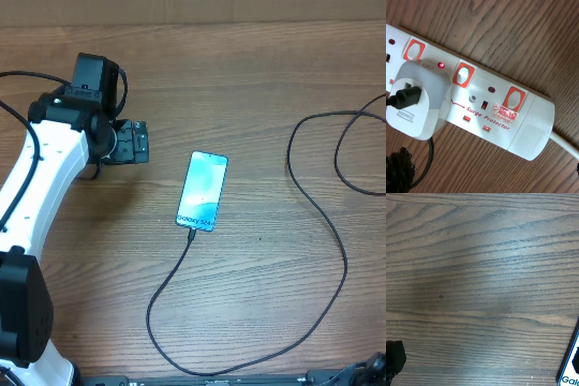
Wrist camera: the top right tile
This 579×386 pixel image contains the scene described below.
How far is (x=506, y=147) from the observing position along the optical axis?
17.8 cm

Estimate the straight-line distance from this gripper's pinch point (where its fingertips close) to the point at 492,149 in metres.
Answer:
0.123

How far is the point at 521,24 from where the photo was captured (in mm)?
168

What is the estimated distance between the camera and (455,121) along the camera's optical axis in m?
0.186

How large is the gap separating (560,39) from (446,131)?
16.7cm

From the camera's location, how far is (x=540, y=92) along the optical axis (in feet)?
0.590

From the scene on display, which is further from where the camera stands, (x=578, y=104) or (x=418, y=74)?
(x=578, y=104)

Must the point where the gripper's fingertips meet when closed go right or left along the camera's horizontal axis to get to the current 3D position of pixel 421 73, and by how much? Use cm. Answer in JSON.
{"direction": "left", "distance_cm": 5.8}

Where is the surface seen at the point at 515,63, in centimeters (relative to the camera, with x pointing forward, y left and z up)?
(17.9, -3.5, 3.4)

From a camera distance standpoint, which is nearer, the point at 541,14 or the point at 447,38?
the point at 541,14

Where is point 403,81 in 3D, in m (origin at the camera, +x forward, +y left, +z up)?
(0.147, 0.063, 0.012)

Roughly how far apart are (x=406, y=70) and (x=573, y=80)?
0.513ft

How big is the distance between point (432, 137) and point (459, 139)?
3.6 cm

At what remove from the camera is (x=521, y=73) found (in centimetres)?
18.0

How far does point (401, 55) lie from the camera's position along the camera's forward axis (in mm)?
181

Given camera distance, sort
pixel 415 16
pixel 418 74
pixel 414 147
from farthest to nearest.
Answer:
pixel 414 147 → pixel 415 16 → pixel 418 74

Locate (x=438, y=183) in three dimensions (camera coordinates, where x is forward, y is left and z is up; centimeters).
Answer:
(24.9, 6.0, -12.2)

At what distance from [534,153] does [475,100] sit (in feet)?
0.264

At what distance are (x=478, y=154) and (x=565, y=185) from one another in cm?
11.3

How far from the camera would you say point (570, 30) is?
0.158 m

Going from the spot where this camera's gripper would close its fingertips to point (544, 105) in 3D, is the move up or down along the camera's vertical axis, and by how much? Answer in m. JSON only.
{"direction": "up", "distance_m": 0.025}

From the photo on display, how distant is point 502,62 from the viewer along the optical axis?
0.598 ft

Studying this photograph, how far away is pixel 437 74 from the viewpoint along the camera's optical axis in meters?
0.149

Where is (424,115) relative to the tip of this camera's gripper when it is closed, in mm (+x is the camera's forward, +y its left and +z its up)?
(57, 58, 18)

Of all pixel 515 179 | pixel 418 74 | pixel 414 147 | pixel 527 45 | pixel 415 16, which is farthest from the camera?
pixel 414 147

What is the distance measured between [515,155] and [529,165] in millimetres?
21

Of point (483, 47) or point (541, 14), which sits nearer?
point (541, 14)
